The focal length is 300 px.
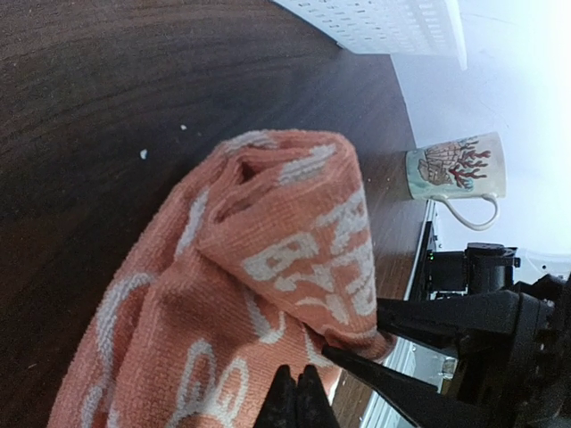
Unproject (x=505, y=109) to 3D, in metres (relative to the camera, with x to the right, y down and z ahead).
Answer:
(0.375, -0.201, 0.414)

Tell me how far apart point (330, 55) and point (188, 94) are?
0.161m

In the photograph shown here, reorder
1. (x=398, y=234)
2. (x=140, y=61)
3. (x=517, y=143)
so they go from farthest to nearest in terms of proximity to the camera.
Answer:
(x=517, y=143), (x=398, y=234), (x=140, y=61)

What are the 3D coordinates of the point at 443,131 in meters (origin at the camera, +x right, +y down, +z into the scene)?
(0.278, -0.168, 0.489)

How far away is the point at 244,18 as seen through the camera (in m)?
0.139

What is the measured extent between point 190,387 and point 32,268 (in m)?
0.060

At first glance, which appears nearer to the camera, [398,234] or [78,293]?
[78,293]

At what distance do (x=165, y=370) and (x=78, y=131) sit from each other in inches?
3.04

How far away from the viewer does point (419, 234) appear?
0.441 meters

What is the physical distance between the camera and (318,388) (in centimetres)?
7.5

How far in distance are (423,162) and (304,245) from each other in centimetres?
34.8

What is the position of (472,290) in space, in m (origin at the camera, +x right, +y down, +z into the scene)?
(0.255, 0.096, 0.368)

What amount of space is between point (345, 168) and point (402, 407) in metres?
0.092

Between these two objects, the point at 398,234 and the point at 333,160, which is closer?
the point at 333,160

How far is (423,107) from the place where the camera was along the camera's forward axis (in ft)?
1.584

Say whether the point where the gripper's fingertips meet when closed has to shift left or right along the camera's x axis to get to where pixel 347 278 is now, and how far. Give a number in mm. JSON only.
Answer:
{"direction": "right", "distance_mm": 17}

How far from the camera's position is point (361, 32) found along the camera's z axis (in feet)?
0.631

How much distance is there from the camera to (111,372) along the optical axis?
67mm

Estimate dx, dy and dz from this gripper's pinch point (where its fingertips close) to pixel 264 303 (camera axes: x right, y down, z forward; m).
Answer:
(-0.012, -0.023, 0.016)

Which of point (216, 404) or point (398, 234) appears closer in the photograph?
point (216, 404)

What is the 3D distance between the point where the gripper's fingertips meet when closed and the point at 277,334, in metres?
0.025

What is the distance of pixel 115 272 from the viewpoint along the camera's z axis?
8.3cm

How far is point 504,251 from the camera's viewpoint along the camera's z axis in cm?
34.1

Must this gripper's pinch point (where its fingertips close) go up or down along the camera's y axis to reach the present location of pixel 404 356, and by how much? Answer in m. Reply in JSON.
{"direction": "down", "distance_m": 0.118}

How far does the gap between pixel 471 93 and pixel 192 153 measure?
1.690 feet

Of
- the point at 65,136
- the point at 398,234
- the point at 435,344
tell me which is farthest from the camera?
the point at 398,234

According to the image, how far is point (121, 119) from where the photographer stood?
0.087 meters
